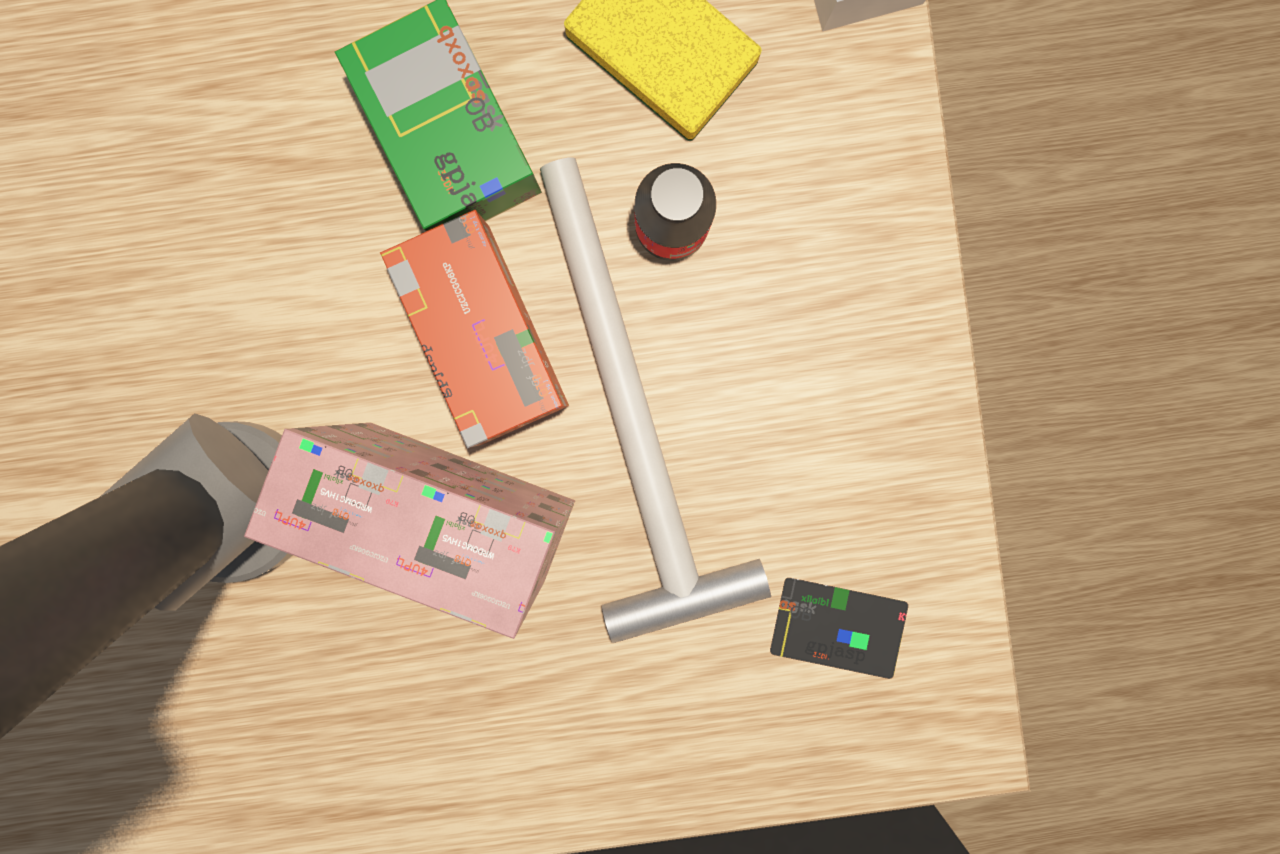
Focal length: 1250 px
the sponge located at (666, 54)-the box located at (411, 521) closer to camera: The box.
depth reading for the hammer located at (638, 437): 820 mm.
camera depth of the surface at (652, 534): 826 mm.
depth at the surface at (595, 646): 849 mm.
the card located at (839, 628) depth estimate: 848 mm.
